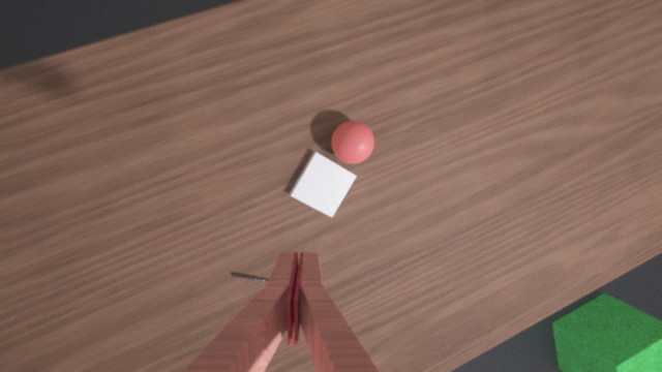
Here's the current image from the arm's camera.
Could you tell me how far to the left or right the ball located at (353, 142) is from the fingers? Measure in centimeters. Digits only. Use signs: + is right. +4.0
How much more must the gripper move forward for its fingers to be level with the ball located at (353, 142)? Measure in centimeters. Digits only. 18.4
As viewed from the wrist camera, by how much is the drill bit located at (248, 277) above or below the gripper's line? Measure in centimeters. Digits only. Use signs: + is down. +11.2
Compute the displacement from the fingertips to the spot at (272, 149) in the end-effector frame. Measure in centimeters. Digits only. Count right and down and forward as positive. (-4.0, -2.3, +20.6)
hmm, the spot at (428, 288)... left of my hand or right? right
In the hand cam, gripper up or down to aim squarely at the ball located at (353, 142)? up
Report the horizontal and vertical correction that brings the gripper in line with the spot at (11, 102). Measure in centimeters. Digits only. Positive means right and down. (-24.3, -7.0)
In this image, how far are the gripper's fingertips from the tile located at (323, 184)? Measure in centimeters. Digits only. 20.9
